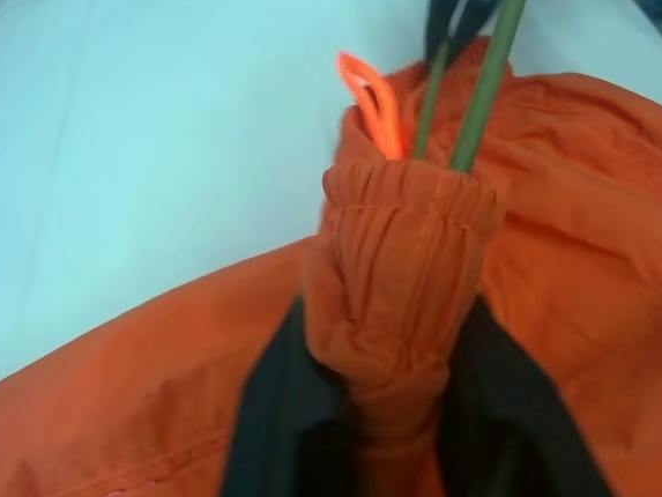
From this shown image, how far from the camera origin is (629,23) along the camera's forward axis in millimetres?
222

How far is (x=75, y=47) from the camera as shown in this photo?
41.1 cm

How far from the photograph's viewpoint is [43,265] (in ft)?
0.920

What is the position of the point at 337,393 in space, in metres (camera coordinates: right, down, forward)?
(0.001, 0.018, 0.057)

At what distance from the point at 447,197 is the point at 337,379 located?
2.9 cm

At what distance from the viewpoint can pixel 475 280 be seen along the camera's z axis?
6.5cm

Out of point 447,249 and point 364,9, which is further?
point 364,9

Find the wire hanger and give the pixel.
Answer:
[485, 90]

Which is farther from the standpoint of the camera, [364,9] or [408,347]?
[364,9]

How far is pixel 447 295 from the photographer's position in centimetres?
6.3

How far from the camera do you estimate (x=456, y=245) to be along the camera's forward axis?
6.4 cm

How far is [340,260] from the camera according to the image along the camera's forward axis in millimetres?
68

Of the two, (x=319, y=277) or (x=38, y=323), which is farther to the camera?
(x=38, y=323)

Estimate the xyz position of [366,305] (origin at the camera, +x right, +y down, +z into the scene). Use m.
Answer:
(0.005, 0.008, 0.064)

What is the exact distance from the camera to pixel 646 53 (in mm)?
206
